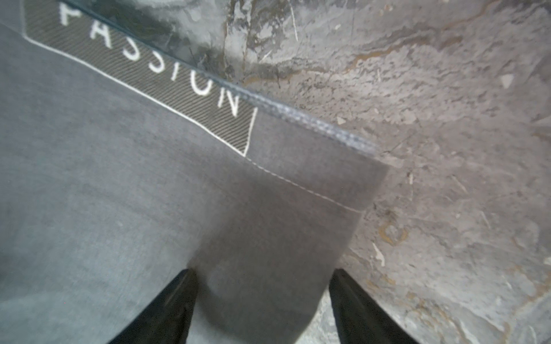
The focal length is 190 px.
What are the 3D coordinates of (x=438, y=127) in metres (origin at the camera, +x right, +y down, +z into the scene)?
(0.087, -0.020, 0.098)

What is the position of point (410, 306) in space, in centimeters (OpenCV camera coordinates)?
(7.9, 7.0, 10.6)

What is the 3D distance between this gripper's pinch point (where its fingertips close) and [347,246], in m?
0.047

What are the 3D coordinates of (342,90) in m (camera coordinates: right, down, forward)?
(0.040, -0.040, 0.102)

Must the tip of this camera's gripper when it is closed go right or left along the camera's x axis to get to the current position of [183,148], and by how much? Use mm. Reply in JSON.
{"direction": "left", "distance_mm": 44}

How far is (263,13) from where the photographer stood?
104mm

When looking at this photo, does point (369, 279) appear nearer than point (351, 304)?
No

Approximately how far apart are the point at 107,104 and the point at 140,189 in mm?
43

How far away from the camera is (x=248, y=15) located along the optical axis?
0.105 meters

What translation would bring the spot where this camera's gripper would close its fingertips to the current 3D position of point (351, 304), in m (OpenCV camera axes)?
(0.034, 0.001, -0.016)

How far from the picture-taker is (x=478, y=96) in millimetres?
95

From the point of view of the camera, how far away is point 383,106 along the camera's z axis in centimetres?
10.0

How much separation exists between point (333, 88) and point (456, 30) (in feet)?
0.204

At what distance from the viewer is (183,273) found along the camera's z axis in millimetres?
83

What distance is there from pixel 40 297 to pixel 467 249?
22.7 centimetres

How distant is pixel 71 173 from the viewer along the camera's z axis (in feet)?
0.322

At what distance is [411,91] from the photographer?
0.098m

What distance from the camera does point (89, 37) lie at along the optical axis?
0.308 ft

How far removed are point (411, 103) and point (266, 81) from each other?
0.076 meters

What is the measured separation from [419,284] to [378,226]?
0.122ft

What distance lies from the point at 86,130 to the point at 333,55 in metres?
0.130

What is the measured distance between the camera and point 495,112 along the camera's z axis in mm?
94

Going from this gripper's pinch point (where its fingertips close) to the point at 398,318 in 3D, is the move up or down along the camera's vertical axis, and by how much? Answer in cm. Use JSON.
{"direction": "down", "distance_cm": 2.6}

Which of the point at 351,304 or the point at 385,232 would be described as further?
the point at 385,232
